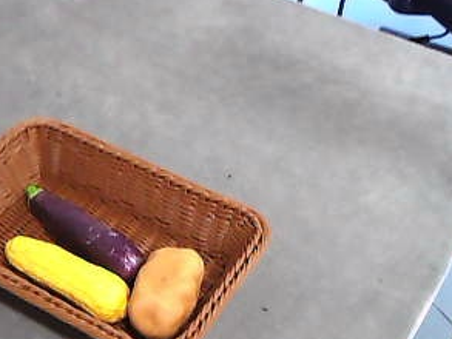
Jaw opening for the corn in centimeters?
3.5
Camera distance of the potato in centimeters?
59.5
